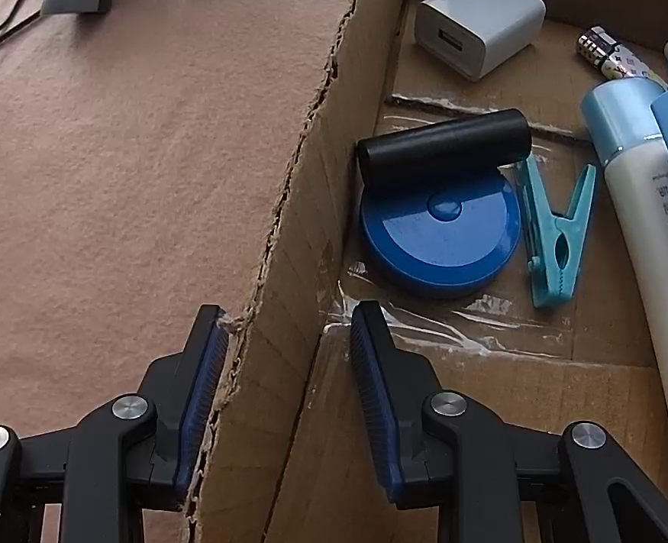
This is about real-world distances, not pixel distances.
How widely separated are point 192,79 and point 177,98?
0.037ft

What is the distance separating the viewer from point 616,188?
13.3 cm

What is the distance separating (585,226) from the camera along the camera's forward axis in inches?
5.28

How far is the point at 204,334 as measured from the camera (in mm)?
100

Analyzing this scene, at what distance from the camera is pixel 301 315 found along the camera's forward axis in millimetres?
106

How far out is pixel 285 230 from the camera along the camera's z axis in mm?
84

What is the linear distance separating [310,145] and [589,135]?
12.7cm

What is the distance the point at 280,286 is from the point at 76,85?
16.7 cm

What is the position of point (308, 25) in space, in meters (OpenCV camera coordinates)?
(-0.010, -0.110, 0.190)

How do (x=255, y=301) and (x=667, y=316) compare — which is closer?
(x=255, y=301)

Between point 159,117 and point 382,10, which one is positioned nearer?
point 382,10

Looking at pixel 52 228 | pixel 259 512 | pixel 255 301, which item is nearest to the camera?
pixel 255 301

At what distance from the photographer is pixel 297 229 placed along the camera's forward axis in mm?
91

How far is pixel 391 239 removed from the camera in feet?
0.42

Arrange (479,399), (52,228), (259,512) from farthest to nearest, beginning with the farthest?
1. (52,228)
2. (479,399)
3. (259,512)

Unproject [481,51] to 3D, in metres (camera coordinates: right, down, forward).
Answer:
(0.055, -0.077, 0.151)

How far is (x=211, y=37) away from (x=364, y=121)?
101 mm

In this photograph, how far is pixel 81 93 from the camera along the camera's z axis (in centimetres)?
17.8

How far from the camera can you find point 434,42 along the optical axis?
0.541 ft

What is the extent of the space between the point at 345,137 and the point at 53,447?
3.86 inches

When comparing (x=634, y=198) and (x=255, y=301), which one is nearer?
(x=255, y=301)

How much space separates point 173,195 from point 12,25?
185mm

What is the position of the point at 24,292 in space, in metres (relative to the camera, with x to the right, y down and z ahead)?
(-0.109, 0.011, 0.142)
